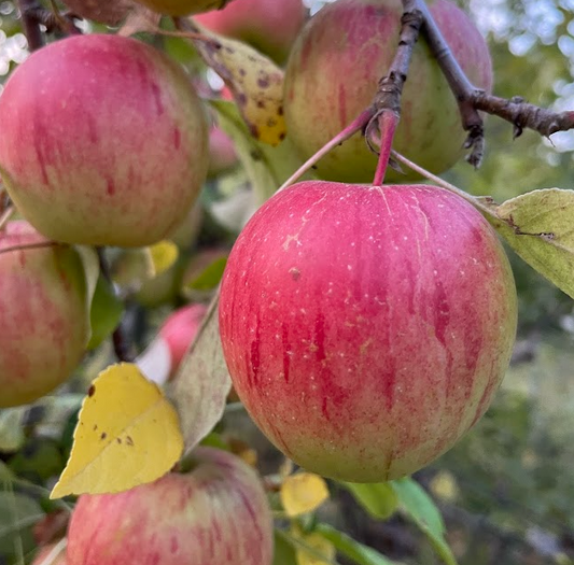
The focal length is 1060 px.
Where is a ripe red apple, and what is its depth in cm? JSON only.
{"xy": [366, 325], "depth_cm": 24.3}
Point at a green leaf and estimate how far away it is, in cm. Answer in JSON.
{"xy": [201, 382], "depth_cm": 31.7}
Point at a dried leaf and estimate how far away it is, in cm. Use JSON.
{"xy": [121, 435], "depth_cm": 30.0}
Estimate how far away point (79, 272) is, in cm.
36.6
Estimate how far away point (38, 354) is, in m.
0.343
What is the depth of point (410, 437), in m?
0.252
